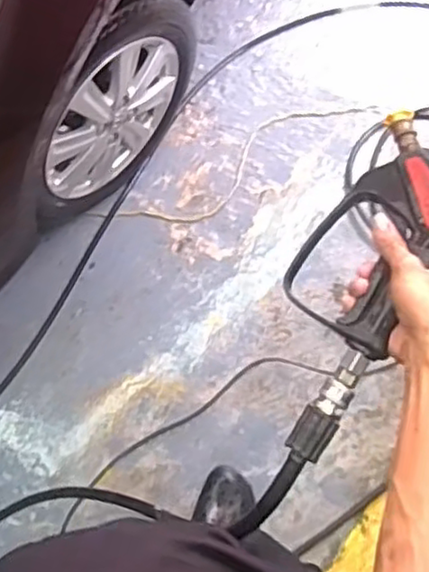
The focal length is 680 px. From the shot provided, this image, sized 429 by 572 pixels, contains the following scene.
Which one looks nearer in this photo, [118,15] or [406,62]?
[118,15]

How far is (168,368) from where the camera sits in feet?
5.32

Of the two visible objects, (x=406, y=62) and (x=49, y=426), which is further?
(x=406, y=62)

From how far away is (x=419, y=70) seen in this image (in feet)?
5.95

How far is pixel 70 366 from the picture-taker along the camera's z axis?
1.62 m

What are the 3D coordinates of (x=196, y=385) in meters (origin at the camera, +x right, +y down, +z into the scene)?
(-0.043, 0.218, 1.612)

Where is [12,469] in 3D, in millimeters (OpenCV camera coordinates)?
(-443, 390, 1560)

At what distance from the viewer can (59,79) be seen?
108.9cm

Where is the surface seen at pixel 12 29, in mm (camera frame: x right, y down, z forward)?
(-304, -382, 953)

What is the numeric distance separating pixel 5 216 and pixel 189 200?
0.60 metres

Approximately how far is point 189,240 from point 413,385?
1151mm

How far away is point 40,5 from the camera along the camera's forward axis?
38.05 inches

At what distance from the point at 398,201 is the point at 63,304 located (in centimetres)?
113.1

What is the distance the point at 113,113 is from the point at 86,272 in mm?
429

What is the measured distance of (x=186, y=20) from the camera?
1.38m

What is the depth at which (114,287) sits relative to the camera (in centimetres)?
166.5

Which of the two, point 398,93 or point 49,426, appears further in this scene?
point 398,93

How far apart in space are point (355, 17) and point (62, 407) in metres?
1.31

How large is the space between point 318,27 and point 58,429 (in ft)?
4.15

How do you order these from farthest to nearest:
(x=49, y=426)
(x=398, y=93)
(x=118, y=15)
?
(x=398, y=93) > (x=49, y=426) > (x=118, y=15)

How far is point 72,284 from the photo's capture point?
1.67 m

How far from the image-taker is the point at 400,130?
68.7 centimetres

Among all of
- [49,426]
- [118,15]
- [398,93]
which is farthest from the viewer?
[398,93]
